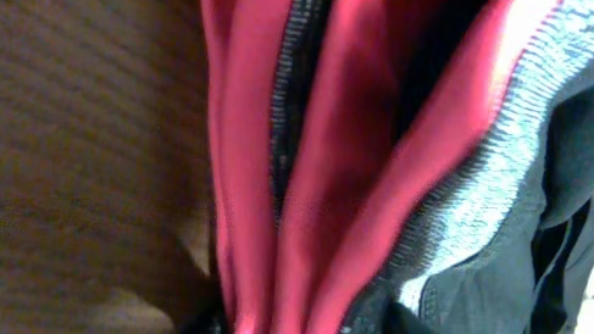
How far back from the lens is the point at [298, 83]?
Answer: about 7.1 centimetres
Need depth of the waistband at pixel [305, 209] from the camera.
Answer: about 7.6 centimetres
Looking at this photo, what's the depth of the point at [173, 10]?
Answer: about 6.7 centimetres
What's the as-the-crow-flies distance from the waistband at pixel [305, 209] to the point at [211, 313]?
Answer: about 3.2 centimetres
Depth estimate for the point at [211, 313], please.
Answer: about 8.4 centimetres
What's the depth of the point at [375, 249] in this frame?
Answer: about 7.2 centimetres
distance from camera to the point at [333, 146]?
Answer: about 7.4 centimetres
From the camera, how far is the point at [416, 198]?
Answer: about 6.9 centimetres
